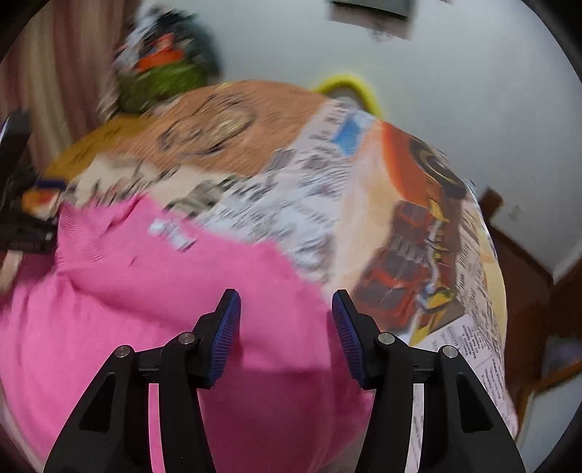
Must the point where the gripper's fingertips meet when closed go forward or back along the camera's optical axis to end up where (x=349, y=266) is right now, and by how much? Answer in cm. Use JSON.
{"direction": "forward", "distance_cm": 3.5}

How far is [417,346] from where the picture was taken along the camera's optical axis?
0.411 feet

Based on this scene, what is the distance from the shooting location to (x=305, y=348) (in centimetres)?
11.9

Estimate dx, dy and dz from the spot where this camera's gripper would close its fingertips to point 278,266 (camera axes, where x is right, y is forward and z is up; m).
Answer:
(-0.006, 0.029, 0.019)

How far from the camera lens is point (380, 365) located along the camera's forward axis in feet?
0.22

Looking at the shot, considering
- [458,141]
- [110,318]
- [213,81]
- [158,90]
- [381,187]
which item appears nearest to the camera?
[110,318]

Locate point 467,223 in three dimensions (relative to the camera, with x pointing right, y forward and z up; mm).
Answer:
(306, 284, 29)

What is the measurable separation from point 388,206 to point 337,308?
230 millimetres

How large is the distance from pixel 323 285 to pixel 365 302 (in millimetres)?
33

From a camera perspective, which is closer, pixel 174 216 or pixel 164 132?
pixel 174 216

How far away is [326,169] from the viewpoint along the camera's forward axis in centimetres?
25.7

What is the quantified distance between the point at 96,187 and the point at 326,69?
1.19m

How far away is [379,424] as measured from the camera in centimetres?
4.0

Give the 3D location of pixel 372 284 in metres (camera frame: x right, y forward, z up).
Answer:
(0.065, 0.155, -0.032)

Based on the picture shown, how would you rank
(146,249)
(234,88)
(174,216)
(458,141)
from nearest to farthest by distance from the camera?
1. (146,249)
2. (174,216)
3. (234,88)
4. (458,141)

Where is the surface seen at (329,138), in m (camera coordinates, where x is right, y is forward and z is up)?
(0.083, 0.381, 0.192)

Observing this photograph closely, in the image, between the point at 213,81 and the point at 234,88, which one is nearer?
the point at 234,88

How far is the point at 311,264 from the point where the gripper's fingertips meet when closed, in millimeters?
48

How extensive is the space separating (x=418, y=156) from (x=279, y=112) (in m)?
0.31

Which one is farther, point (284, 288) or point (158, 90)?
point (158, 90)

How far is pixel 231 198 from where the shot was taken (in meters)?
0.24

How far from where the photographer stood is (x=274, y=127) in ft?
1.27

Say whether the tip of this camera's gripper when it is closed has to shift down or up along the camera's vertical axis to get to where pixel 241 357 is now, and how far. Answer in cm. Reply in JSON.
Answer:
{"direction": "down", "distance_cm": 2.8}

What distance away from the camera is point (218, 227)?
20.5 cm

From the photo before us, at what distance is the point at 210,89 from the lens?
490 millimetres

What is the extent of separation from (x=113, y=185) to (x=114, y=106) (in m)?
1.49

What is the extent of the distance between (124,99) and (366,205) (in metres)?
1.85
